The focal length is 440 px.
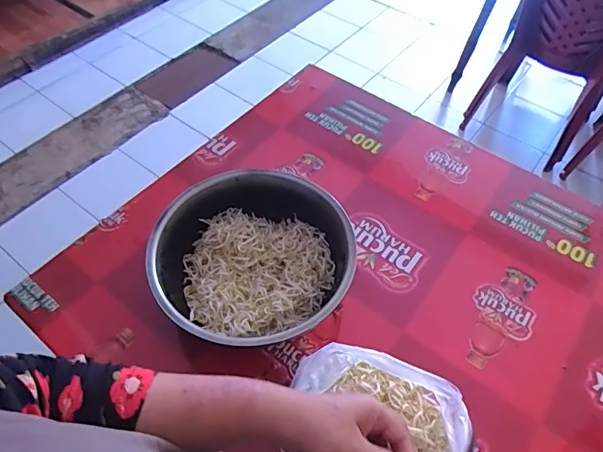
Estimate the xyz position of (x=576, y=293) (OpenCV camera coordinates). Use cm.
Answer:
(45.3, 11.1, 72.5)

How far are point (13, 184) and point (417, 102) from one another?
1.78 m

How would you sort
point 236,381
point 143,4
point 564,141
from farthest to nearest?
point 143,4
point 564,141
point 236,381

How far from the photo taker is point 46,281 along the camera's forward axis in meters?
0.73

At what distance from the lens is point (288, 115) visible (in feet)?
3.19

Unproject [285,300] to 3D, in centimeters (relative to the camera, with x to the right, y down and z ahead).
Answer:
(-2.4, 11.2, 66.3)

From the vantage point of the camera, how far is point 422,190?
0.85 meters

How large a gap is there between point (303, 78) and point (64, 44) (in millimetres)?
1834

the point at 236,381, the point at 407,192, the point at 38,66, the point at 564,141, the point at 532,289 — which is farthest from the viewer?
the point at 38,66

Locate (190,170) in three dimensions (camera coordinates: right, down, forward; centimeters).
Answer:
(-21.9, -10.9, 87.2)

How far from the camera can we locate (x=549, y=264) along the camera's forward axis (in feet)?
2.50

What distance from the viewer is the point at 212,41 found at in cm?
241.9

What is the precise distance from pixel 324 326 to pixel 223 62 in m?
2.04

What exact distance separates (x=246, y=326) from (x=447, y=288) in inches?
13.30

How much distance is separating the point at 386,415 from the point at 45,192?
1.79m

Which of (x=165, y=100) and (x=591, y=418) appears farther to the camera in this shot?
(x=165, y=100)

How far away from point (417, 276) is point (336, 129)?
372 mm

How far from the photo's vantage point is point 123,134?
192.0 centimetres

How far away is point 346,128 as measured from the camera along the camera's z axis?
93.7 centimetres

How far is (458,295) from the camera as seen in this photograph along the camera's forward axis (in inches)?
28.43

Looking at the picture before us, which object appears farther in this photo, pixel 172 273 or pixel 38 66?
pixel 38 66

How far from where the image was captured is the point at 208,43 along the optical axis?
7.741 feet

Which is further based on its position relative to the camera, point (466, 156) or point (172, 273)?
point (466, 156)
